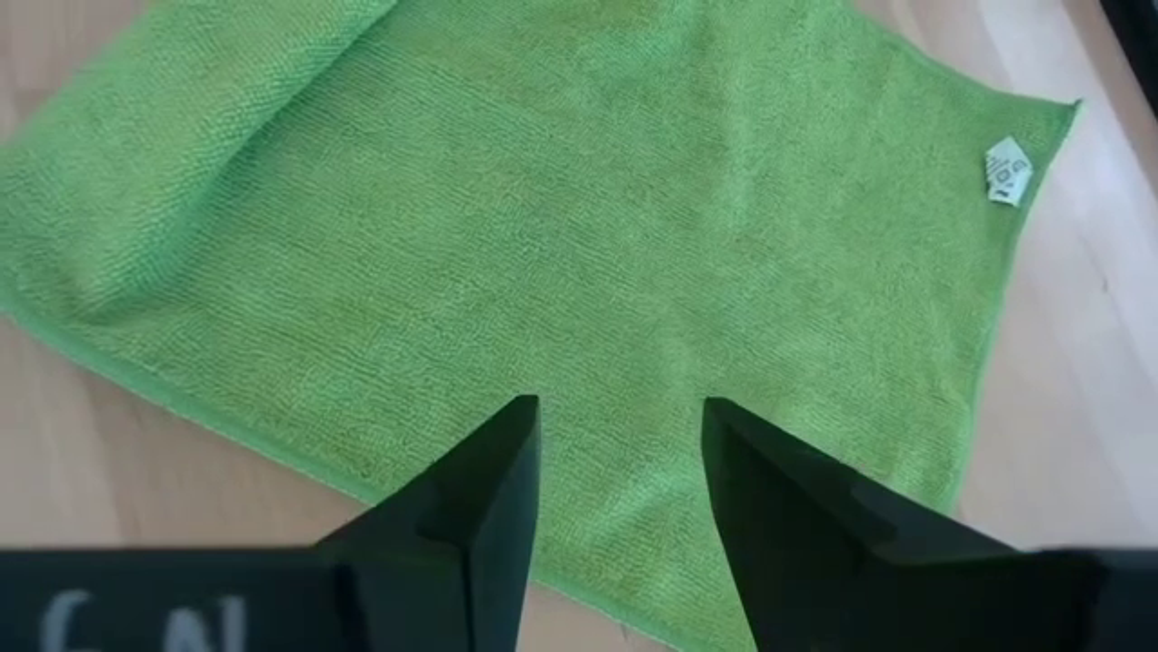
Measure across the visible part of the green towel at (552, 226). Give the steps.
Actual size: about 35.1 cm
Endpoints: (130, 30), (972, 422)
Apparent size = sqrt((972 - 130)^2 + (422 - 30)^2) = 929 px
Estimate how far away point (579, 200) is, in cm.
22.2
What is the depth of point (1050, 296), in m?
0.281
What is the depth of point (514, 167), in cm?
21.8
